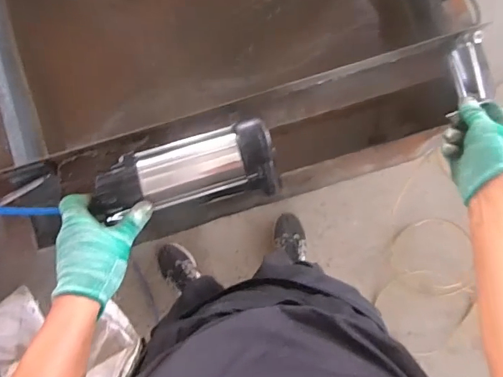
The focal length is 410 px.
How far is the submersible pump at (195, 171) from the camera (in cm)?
52.0
